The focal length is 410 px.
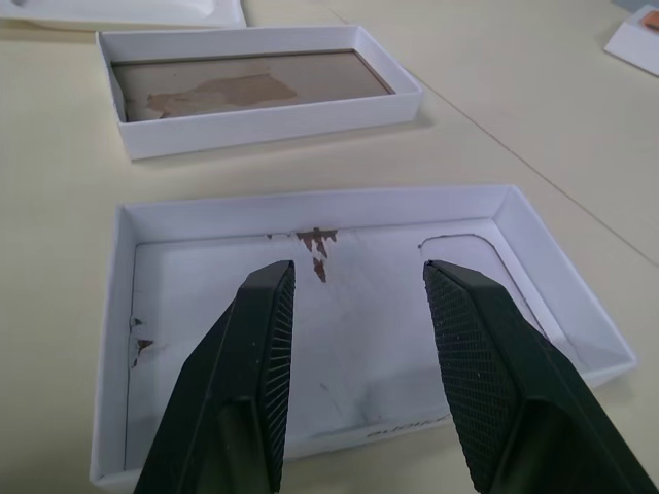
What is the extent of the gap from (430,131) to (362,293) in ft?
0.500

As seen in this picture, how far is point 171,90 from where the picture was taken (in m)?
0.259

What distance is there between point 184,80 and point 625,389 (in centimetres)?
29.5

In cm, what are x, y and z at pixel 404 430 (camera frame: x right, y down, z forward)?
(2.7, 6.2, 13.8)

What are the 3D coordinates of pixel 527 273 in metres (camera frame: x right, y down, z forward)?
(0.102, 0.013, 0.203)

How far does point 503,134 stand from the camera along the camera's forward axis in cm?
29.3

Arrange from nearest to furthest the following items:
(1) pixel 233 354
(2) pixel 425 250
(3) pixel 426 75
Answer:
(1) pixel 233 354, (2) pixel 425 250, (3) pixel 426 75

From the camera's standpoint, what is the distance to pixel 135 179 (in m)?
0.207

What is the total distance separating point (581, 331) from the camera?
0.591ft

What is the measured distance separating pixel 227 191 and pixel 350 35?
199 millimetres

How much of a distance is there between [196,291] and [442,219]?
0.429ft

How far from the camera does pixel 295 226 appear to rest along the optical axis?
0.194 metres

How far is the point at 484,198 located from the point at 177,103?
0.621ft

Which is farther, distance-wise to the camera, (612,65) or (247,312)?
(612,65)

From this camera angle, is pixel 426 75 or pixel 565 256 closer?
pixel 565 256

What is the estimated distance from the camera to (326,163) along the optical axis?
24.0 centimetres

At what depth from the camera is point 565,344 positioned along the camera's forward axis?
180 mm

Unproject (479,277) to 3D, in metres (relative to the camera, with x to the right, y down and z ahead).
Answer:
(0.032, 0.006, 0.084)

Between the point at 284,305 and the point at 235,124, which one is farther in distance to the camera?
the point at 235,124

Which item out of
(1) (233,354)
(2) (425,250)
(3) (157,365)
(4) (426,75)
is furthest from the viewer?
(4) (426,75)

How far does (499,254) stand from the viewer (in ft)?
0.690

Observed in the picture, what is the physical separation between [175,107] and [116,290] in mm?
143

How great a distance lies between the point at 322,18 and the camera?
1.245 ft
